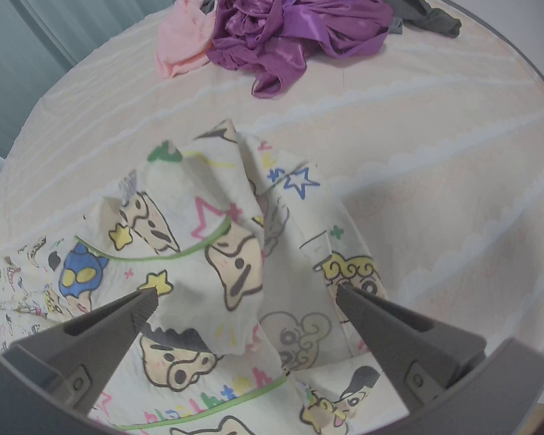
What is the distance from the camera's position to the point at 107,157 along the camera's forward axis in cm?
16.7

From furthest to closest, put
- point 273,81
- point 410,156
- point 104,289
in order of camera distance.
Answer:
point 273,81
point 410,156
point 104,289

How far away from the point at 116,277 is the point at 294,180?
141 millimetres

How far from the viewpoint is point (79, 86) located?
30.2 centimetres

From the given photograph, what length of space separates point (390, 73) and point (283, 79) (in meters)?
0.125

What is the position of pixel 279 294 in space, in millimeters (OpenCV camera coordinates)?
(5, 47, 112)

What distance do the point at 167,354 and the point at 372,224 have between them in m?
0.145

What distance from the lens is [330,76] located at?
16.3cm

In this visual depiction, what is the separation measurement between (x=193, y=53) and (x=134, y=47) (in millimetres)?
366

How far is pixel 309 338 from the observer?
103mm

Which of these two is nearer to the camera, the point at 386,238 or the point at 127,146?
the point at 386,238

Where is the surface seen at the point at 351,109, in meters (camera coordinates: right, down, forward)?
(0.073, -0.092, 0.148)

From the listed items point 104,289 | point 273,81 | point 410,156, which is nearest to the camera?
point 104,289

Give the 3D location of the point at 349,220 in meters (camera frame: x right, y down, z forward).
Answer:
(0.050, 0.003, 0.121)

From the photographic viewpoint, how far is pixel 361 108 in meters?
0.147

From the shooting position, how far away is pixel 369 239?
0.116 m

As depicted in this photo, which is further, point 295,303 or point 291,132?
point 291,132

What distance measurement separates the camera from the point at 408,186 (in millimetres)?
123

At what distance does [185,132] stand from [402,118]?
0.663 ft

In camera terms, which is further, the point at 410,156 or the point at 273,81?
the point at 273,81

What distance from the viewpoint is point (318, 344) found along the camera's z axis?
0.332 feet

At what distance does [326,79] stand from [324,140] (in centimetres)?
8.2

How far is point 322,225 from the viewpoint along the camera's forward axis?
0.400ft
